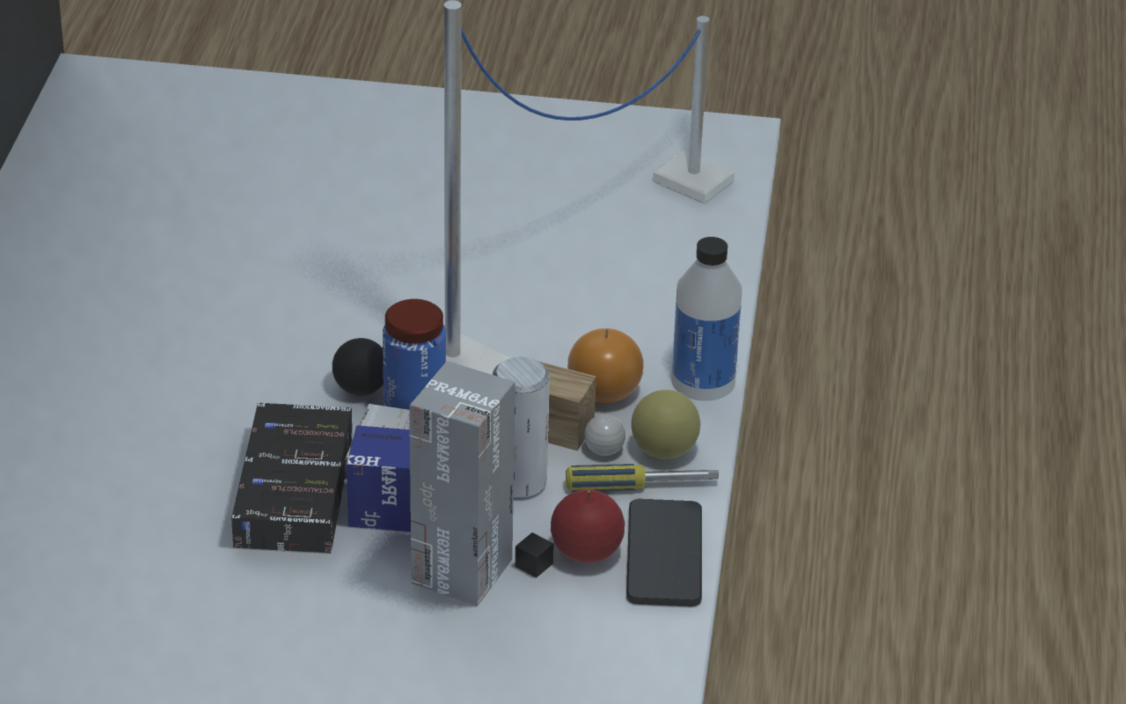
By my estimate, the bottle at (706, 325) is 2.83 metres from the camera.
The segment joining the phone at (664, 553) and the screwdriver at (625, 476) has a length of 0.10 metres.
From the viewpoint of this photo, the screwdriver at (625, 476) is 2.76 metres away.
The distance between the lens and the box at (462, 481) is 2.56 metres.
